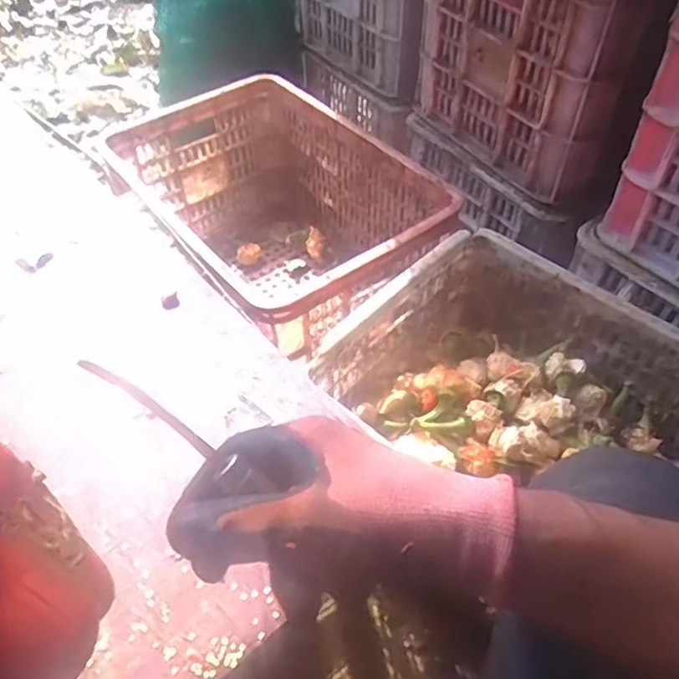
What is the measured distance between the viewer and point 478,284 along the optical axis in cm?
84.7

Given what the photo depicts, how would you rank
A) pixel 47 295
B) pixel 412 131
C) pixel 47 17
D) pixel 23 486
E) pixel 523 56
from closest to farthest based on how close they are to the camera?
1. pixel 23 486
2. pixel 47 295
3. pixel 523 56
4. pixel 412 131
5. pixel 47 17

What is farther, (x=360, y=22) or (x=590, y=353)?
(x=360, y=22)

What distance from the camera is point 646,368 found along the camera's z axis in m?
0.731

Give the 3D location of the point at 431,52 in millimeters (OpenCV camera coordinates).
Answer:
(139, -432, 910)

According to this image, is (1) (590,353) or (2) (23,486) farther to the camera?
(1) (590,353)

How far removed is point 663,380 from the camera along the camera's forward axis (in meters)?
0.722

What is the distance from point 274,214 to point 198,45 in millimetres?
342

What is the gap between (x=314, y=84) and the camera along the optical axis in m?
1.192

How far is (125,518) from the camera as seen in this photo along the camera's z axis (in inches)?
18.64

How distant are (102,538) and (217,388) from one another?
0.158 meters

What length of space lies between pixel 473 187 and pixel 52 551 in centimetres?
81.6

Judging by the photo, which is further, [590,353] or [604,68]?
[590,353]

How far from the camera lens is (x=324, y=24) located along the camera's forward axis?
1.114 metres

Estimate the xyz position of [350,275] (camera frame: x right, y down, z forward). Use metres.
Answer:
(0.015, -0.083, 0.783)

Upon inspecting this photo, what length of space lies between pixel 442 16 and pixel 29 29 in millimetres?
1671

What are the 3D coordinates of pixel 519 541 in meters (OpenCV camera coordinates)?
(0.078, 0.087, 0.262)

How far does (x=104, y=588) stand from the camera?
28.5cm

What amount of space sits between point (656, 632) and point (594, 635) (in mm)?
26

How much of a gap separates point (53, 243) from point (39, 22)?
174.3 cm

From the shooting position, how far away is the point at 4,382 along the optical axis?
563 millimetres

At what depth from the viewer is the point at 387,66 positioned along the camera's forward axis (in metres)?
1.015

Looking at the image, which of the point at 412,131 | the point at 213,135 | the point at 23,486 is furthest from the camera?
the point at 213,135
